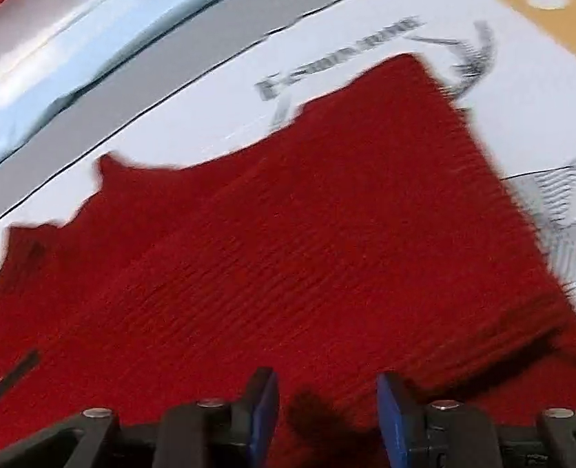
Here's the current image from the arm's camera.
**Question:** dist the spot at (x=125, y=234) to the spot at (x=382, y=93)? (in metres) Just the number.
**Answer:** 0.173

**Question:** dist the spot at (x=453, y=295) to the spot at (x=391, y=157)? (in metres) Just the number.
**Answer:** 0.083

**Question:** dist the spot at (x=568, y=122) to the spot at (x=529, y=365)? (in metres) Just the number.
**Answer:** 0.147

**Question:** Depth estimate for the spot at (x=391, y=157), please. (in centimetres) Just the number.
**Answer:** 24.7

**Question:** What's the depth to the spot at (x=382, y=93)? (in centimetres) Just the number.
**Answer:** 27.1

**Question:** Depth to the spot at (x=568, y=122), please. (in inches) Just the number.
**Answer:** 9.9

